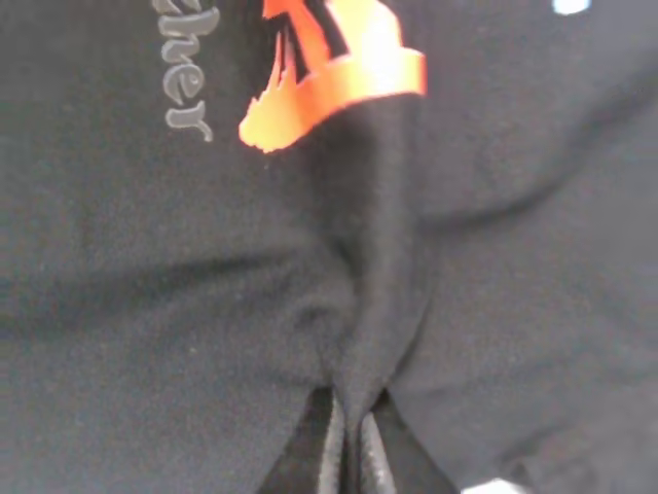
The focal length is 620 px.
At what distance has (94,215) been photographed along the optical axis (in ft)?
0.51
